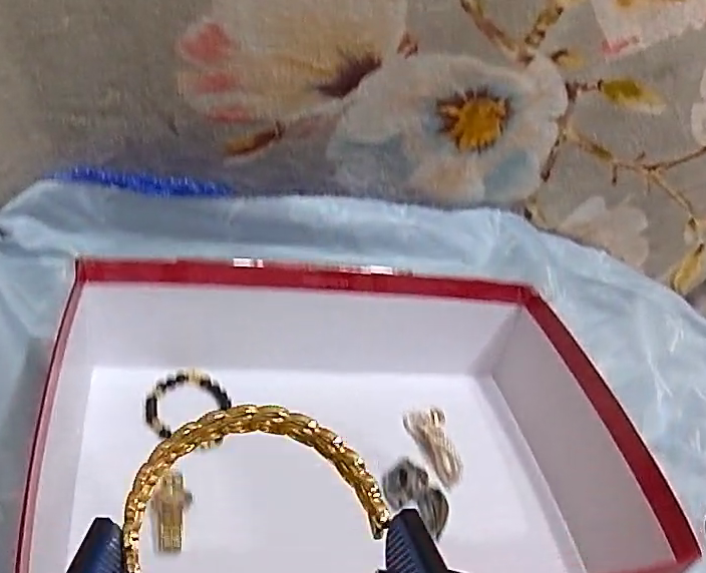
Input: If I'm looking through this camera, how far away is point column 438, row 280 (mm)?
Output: approximately 436 mm
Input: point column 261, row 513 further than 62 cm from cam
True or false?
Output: false
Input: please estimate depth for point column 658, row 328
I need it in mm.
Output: approximately 595 mm
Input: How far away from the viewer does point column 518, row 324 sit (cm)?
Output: approximately 46.6 cm
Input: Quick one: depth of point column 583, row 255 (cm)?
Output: approximately 65.3 cm
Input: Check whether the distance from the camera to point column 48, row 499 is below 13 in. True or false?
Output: true
